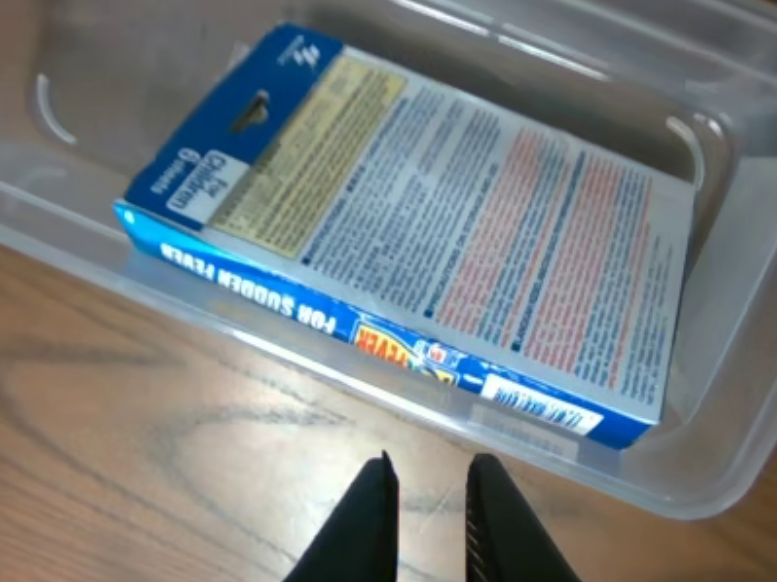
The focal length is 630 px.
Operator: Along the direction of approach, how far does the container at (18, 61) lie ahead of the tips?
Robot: 8.6 in.
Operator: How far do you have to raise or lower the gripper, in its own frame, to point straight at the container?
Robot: 1.6 in up.
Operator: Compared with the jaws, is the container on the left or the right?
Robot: Left.
